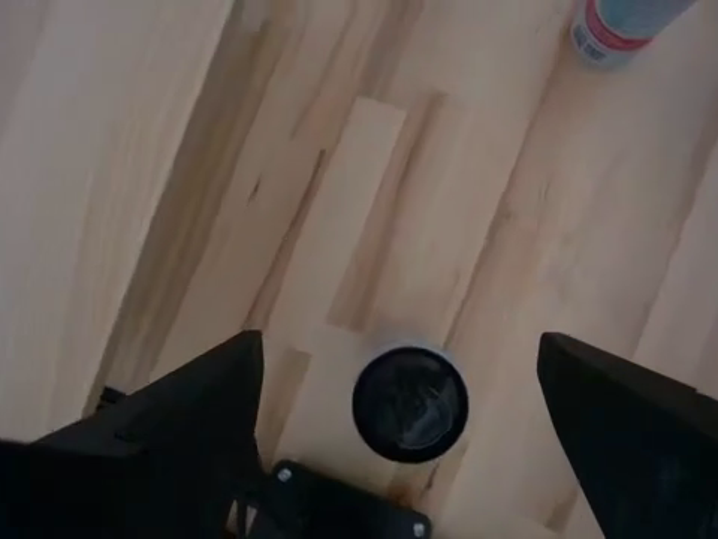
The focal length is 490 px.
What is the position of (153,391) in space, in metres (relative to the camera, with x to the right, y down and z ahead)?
(-0.031, 0.018, 0.073)

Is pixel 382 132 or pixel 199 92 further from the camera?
pixel 382 132

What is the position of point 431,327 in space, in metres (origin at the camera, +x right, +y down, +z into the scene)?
(0.057, 0.045, 0.378)

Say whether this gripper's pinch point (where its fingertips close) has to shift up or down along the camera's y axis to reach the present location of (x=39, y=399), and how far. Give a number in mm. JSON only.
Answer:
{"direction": "down", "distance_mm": 44}

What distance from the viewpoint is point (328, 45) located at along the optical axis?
0.390 metres

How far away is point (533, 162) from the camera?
14.88 inches

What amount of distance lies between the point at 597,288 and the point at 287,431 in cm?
26.7

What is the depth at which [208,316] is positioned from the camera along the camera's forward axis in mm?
387

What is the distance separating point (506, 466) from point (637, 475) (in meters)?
0.329

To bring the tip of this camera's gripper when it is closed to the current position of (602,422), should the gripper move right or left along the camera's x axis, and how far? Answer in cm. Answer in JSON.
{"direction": "right", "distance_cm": 3.0}

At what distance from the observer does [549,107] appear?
378mm

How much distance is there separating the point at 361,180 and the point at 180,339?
0.628 feet

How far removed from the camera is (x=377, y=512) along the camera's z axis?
35.3 cm

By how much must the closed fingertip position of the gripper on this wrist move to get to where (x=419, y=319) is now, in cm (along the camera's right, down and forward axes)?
(3.5, 1.9, 26.9)

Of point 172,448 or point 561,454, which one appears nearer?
point 172,448

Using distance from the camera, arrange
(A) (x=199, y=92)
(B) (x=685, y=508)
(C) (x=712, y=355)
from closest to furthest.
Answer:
1. (B) (x=685, y=508)
2. (A) (x=199, y=92)
3. (C) (x=712, y=355)

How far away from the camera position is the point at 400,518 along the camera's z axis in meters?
0.352

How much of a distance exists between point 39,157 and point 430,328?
10.77 inches

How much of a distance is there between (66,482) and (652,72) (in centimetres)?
45.4

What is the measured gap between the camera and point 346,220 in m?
0.384

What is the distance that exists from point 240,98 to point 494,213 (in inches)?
8.78

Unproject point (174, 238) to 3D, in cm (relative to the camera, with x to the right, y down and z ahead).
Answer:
(-14.8, -2.5, 39.1)

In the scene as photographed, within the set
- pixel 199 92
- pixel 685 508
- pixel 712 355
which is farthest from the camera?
pixel 712 355

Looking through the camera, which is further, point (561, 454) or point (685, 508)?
point (561, 454)

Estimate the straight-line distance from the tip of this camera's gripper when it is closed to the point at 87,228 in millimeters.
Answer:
203

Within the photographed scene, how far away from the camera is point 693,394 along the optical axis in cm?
7.5

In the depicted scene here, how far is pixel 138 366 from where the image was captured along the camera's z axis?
388 millimetres
